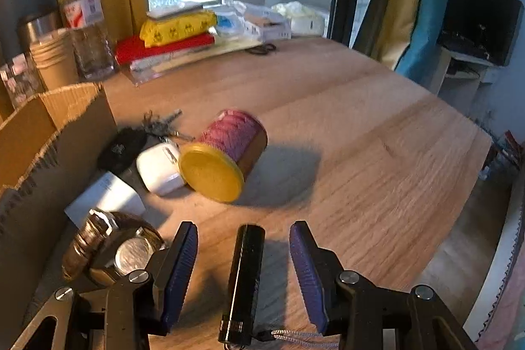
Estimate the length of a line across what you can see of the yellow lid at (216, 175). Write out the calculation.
Actual size ≈ 5.5 cm
Edge pixels: (180, 154), (241, 190)
Size in pixels = sqrt((241 - 180)^2 + (190 - 154)^2) = 71 px
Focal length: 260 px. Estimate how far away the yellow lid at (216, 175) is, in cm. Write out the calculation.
Depth = focal length * actual size / size in pixels = 260 * 5.5 / 71 = 20.1 cm
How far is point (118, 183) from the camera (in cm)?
19.8
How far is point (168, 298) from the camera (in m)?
0.07
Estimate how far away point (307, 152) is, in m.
0.26
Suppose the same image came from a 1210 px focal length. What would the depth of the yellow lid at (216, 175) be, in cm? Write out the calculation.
Depth = focal length * actual size / size in pixels = 1210 * 5.5 / 71 = 93.7 cm
